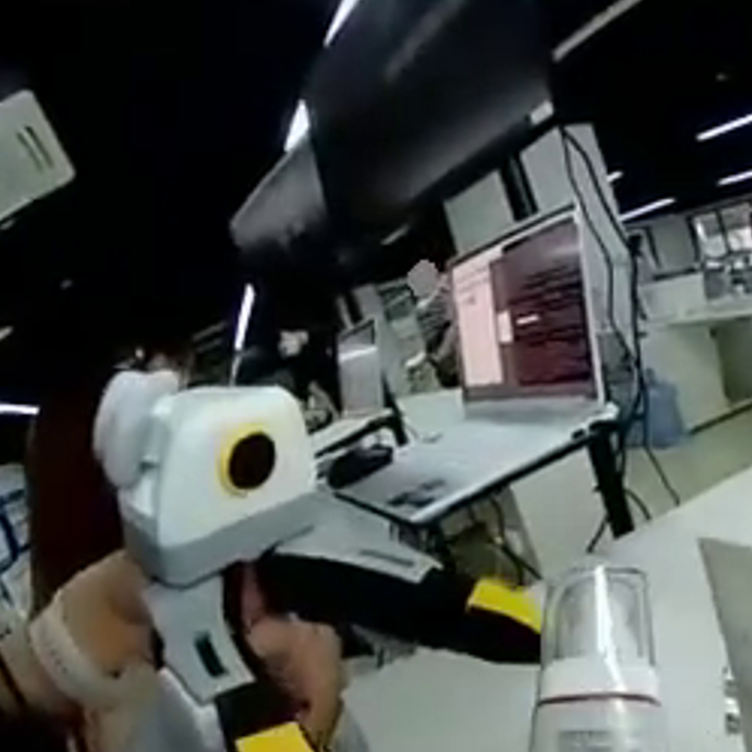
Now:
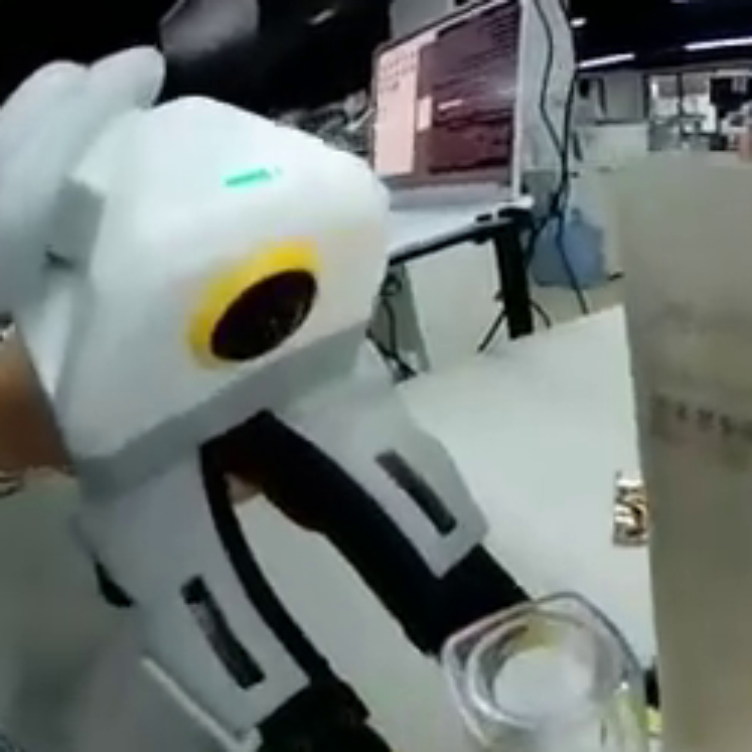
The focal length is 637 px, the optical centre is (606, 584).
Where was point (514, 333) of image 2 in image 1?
[618, 533]
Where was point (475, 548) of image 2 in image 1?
out of view
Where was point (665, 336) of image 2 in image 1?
[749, 652]
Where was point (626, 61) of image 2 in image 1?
[668, 207]
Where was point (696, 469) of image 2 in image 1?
out of view
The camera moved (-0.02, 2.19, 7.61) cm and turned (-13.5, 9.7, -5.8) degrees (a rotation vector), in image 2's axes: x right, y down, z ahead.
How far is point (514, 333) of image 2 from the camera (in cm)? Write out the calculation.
Same point in image 1: (618, 533)
Lens distortion: too large to triangulate
Depth ≈ 77.1 cm
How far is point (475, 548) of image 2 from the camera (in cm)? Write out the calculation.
Same point in image 1: out of view, so can't triangulate
Depth ≈ 15.3 cm
